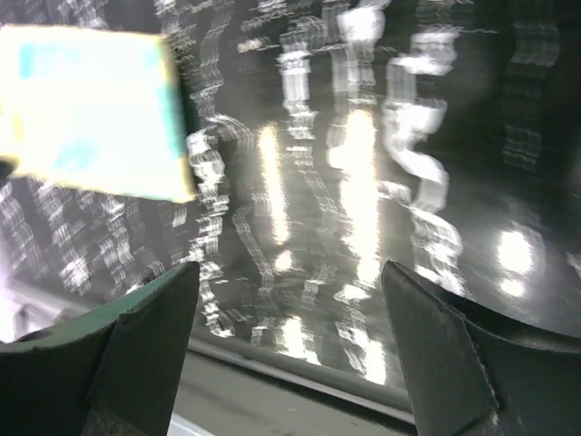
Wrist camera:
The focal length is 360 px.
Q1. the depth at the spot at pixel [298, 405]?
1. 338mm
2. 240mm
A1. 1

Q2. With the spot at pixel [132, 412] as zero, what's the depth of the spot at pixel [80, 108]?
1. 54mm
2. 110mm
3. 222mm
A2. 3

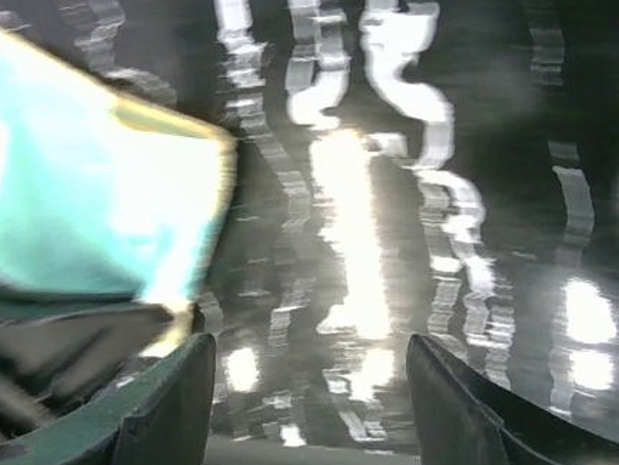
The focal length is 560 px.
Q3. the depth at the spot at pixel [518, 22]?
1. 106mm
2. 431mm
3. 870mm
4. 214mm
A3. 4

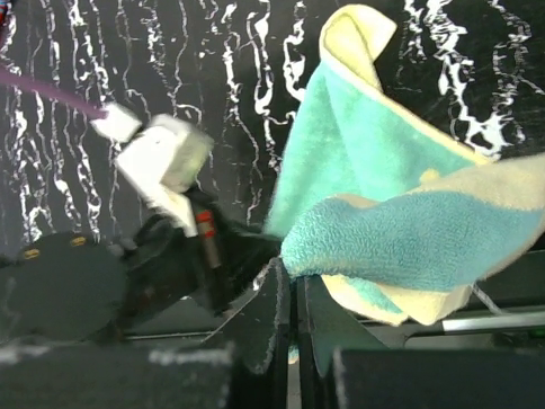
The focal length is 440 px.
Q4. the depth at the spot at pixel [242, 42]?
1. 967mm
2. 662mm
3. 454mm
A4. 3

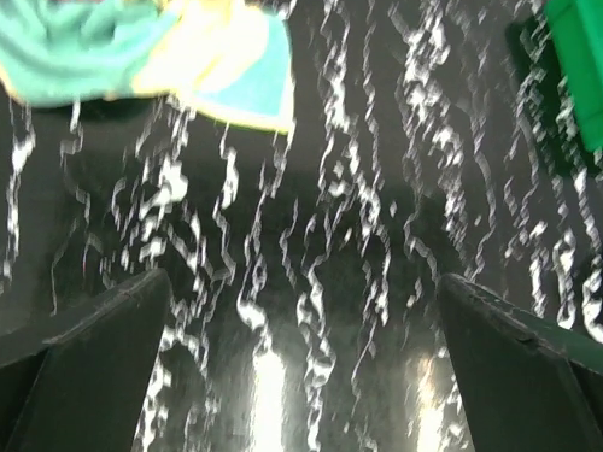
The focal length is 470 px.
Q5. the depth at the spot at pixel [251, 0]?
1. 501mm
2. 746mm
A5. 1

